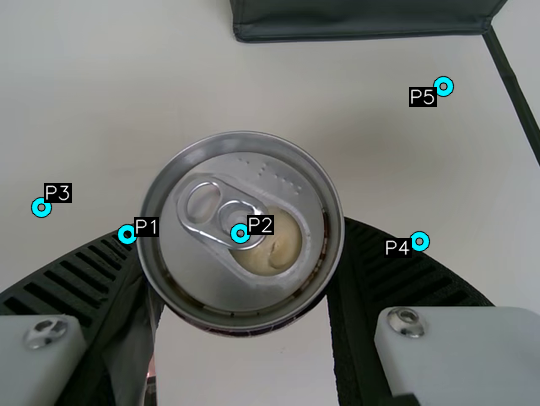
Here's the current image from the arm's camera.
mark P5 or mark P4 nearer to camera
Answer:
mark P4
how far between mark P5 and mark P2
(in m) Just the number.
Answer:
0.350
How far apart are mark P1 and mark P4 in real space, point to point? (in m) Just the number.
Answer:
0.262
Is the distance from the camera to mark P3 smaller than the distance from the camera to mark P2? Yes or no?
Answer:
No
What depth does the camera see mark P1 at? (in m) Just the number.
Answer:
0.110
